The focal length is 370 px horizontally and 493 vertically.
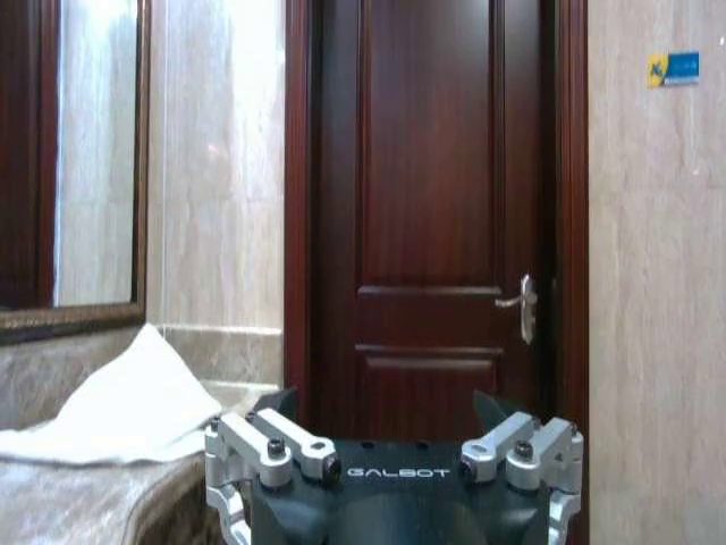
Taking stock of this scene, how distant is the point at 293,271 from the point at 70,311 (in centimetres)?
48.4

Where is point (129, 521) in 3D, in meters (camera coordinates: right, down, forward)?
(-0.305, 0.233, 0.455)

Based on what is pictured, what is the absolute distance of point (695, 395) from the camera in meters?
0.915

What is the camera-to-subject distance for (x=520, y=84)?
1064mm

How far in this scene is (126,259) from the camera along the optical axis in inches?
41.74

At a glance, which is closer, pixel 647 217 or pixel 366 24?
pixel 647 217

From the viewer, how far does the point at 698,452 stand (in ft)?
2.985

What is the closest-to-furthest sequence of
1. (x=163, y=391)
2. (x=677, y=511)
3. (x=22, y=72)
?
(x=163, y=391)
(x=677, y=511)
(x=22, y=72)

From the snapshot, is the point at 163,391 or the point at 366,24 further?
the point at 366,24

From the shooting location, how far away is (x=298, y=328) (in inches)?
39.37

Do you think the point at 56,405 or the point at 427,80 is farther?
the point at 427,80

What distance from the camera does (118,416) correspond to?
0.639m

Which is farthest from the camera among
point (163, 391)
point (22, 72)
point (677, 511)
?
point (22, 72)

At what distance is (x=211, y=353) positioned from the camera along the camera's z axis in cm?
102.2

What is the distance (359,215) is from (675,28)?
0.901 meters

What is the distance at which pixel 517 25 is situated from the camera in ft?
3.495

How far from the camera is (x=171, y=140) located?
1.070 m

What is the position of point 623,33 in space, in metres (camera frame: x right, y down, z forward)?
(0.659, -0.475, 0.965)

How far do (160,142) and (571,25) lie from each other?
1.163 metres

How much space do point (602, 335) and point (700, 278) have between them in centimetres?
25.5

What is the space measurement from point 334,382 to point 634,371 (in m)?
0.801

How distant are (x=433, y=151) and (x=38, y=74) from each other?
3.880 ft

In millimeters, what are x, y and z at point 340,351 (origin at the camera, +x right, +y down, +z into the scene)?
(-93, 171, 1100)
